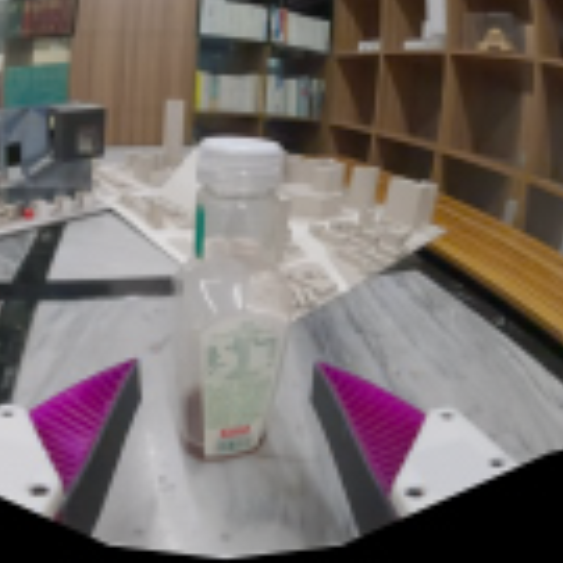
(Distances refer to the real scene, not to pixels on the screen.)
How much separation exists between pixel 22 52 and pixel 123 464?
2529 mm

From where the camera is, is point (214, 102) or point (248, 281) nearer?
point (248, 281)

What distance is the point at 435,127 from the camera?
203.8cm

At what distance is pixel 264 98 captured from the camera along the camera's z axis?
2144 mm

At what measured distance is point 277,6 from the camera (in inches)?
88.16

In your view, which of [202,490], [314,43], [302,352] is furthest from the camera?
[314,43]

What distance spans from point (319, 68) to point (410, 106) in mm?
798

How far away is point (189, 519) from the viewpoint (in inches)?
7.39

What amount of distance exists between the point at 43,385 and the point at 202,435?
0.152m

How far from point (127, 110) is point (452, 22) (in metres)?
1.867

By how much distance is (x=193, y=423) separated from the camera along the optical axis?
0.212 m

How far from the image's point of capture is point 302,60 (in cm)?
249.3

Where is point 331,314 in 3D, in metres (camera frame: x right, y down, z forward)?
(0.059, 0.040, 0.428)

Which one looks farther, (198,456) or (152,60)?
(152,60)

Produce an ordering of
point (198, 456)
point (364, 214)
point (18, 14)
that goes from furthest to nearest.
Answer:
1. point (18, 14)
2. point (364, 214)
3. point (198, 456)

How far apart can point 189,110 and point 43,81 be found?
3.057ft

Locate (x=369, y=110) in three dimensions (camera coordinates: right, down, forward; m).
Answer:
(0.691, -1.234, 2.451)

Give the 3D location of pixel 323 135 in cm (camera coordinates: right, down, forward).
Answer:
(32.7, -104.3, 249.4)

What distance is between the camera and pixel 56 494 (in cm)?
6.3

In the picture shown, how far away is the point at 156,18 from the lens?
1621mm

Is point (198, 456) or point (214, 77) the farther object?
point (214, 77)

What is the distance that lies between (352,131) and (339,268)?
90.53 inches

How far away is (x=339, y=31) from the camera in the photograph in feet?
6.762
